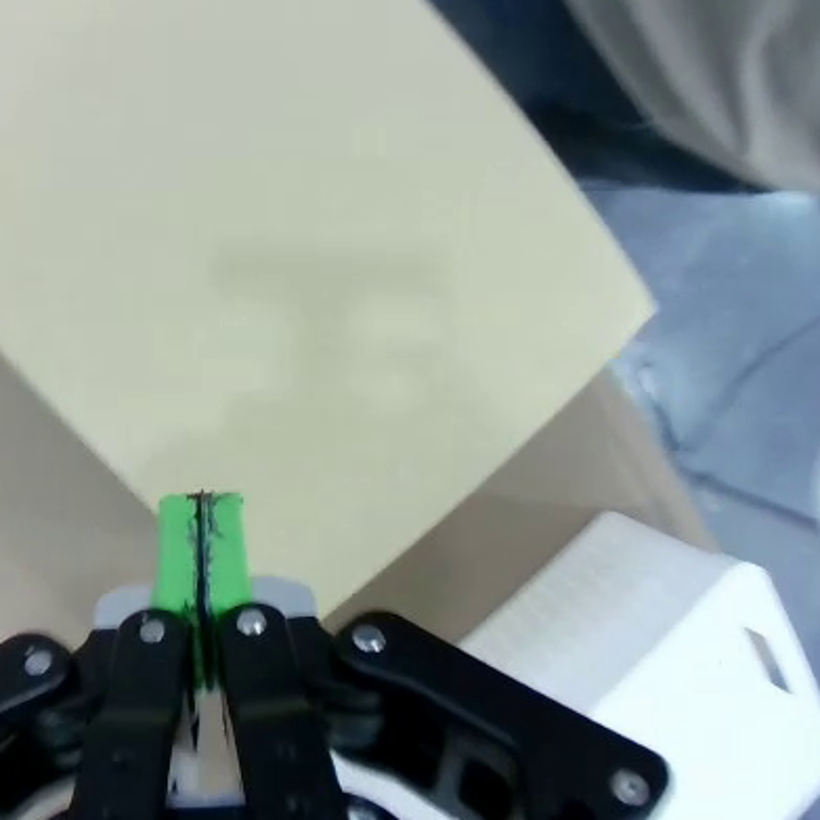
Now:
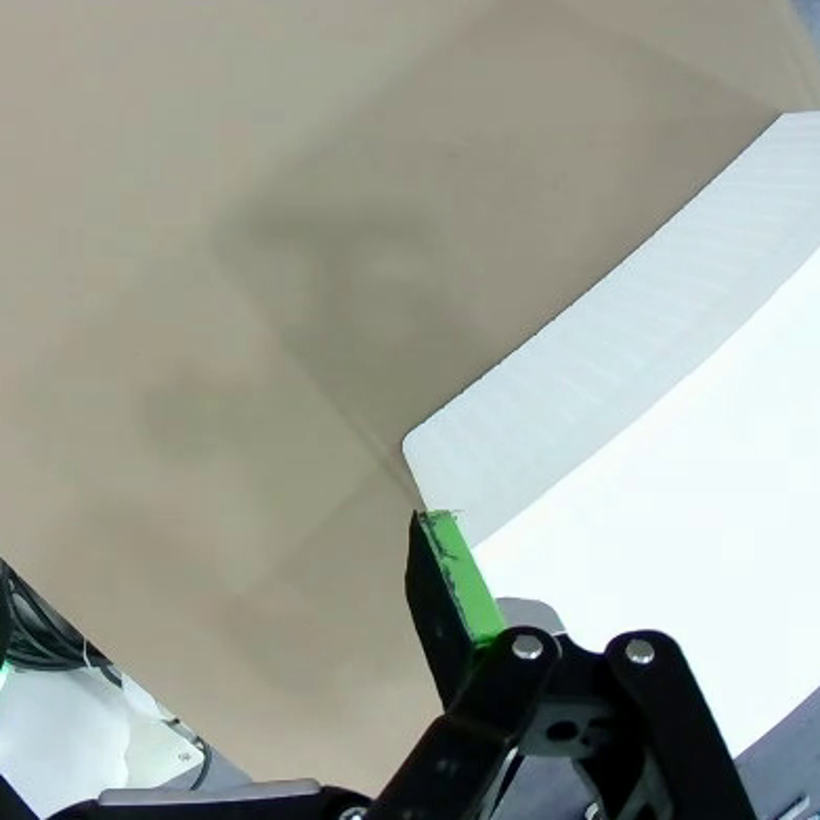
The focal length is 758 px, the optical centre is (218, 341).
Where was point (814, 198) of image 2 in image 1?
[581, 676]
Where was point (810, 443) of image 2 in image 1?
out of view
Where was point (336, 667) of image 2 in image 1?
out of view
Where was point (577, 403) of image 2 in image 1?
out of view
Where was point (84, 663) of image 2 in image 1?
out of view
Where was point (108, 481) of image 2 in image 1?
out of view
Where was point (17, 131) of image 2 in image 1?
out of view
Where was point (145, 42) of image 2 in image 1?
out of view
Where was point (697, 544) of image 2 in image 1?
out of view
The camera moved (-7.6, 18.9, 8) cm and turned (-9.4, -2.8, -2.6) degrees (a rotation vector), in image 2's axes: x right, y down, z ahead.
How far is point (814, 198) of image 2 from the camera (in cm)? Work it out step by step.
In image 1: (581, 676)
Lens distortion: too large to triangulate
Estimated depth ≈ 26.4 cm
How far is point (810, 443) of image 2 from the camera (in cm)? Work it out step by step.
In image 1: out of view, so can't triangulate
Estimated depth ≈ 26.5 cm
